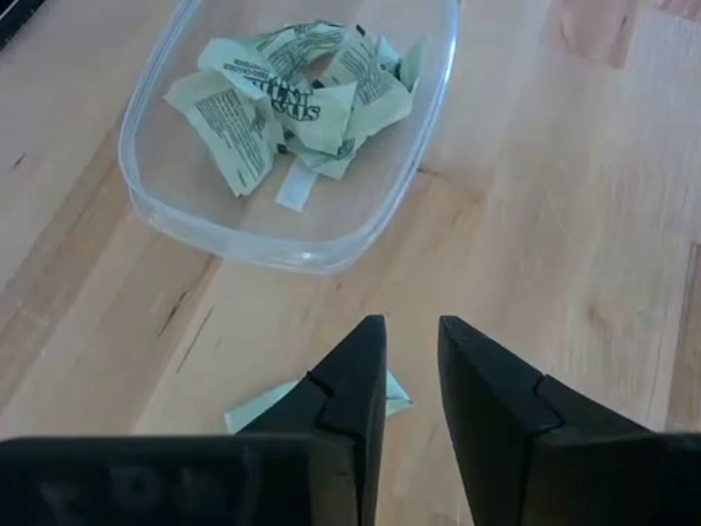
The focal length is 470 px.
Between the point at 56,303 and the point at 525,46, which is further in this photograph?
the point at 525,46

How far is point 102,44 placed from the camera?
0.743 feet

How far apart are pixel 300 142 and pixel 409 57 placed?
0.057 meters

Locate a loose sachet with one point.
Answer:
(256, 409)

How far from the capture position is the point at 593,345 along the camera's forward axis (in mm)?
177

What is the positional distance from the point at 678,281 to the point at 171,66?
240 mm

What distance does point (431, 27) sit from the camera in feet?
0.763

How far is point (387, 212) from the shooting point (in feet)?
0.643

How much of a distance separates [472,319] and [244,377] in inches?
3.44

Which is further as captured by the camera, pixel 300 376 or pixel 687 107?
pixel 687 107

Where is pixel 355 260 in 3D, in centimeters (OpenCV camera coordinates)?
(0.2, -0.1, 18.9)

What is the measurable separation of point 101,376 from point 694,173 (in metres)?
0.258

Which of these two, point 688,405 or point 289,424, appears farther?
point 688,405

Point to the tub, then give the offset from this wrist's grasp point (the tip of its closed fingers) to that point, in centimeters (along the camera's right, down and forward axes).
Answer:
[285,139], offset (-4.3, -6.9, 8.9)

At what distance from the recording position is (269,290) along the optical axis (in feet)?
0.606

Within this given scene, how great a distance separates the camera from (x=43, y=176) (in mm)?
202

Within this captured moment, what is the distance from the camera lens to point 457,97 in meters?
0.218

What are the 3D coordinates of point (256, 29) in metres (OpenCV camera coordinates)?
(-0.045, -0.112, 0.231)

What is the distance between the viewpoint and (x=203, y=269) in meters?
0.188
